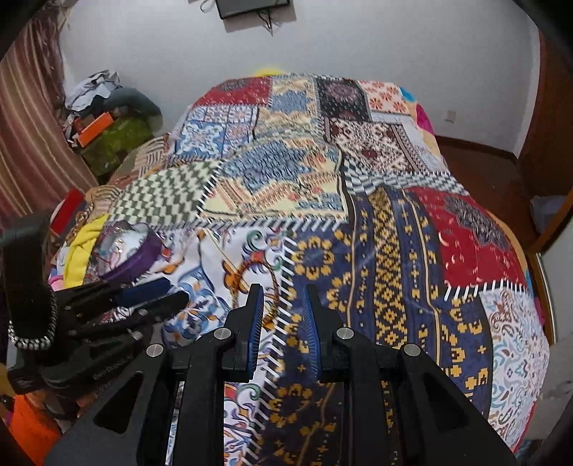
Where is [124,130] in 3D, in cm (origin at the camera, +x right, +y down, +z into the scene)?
(-108.9, -75.0, 114.5)

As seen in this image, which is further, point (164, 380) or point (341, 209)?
point (341, 209)

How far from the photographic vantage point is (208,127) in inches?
20.68

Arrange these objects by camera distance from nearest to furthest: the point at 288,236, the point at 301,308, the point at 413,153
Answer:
1. the point at 301,308
2. the point at 288,236
3. the point at 413,153

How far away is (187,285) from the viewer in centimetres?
23.2

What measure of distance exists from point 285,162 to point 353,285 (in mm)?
206

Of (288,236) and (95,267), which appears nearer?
(288,236)

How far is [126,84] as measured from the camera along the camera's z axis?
1.058 meters

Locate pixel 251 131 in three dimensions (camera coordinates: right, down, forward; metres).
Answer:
(-0.069, -0.267, 0.512)

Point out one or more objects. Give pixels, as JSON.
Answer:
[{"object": "striped curtain", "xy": [32, 136]}]

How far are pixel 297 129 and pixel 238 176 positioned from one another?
0.271 m

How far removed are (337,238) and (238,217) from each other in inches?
4.46

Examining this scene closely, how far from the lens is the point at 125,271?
0.758 ft

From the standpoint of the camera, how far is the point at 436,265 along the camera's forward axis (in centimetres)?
15.2

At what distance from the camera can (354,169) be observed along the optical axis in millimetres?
363

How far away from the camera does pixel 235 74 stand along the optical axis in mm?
1111

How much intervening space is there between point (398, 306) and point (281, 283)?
110 mm

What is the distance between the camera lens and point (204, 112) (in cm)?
53.6
